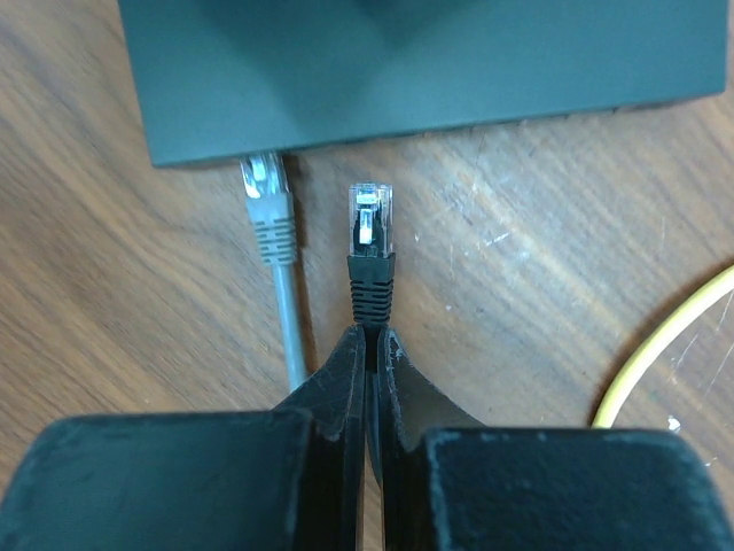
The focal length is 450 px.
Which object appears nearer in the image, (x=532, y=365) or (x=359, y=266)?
(x=359, y=266)

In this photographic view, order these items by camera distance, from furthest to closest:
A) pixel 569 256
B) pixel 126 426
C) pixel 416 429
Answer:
1. pixel 569 256
2. pixel 416 429
3. pixel 126 426

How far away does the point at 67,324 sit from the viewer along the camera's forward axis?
0.536 ft

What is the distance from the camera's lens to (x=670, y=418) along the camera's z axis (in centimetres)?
16.5

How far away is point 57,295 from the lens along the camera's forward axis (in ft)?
0.53

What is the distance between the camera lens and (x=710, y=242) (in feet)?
0.50

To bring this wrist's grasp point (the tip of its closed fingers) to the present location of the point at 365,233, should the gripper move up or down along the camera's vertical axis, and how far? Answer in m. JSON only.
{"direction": "up", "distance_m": 0.032}

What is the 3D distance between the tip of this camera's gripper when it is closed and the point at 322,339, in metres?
0.02

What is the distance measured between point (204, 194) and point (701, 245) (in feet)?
0.56

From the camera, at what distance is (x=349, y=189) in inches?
5.95

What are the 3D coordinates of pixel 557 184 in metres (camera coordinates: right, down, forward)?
(0.060, -0.033, 0.149)

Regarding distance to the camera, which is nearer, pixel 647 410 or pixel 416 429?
pixel 416 429

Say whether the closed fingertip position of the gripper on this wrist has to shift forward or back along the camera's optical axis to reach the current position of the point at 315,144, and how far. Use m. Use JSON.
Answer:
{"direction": "back", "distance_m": 0.024}

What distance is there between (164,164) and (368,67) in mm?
63

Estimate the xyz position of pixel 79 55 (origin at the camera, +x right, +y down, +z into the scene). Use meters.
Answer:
(-0.096, -0.074, 0.145)

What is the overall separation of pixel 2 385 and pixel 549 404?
0.21m

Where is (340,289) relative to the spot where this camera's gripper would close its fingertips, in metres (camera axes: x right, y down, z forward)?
(-0.011, -0.015, 0.009)

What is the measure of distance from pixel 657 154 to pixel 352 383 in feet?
0.41

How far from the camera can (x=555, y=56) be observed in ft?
0.39

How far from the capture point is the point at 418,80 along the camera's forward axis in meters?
0.12

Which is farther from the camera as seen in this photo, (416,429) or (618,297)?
(618,297)

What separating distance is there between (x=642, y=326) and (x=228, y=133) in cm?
15.0

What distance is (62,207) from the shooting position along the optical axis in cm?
15.5

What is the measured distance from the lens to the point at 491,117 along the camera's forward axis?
122 mm

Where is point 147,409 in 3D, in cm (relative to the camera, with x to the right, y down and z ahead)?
(-8.7, 4.8, 17.0)

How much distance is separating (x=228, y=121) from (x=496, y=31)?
75 millimetres

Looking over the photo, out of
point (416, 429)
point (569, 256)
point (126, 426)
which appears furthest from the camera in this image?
point (569, 256)
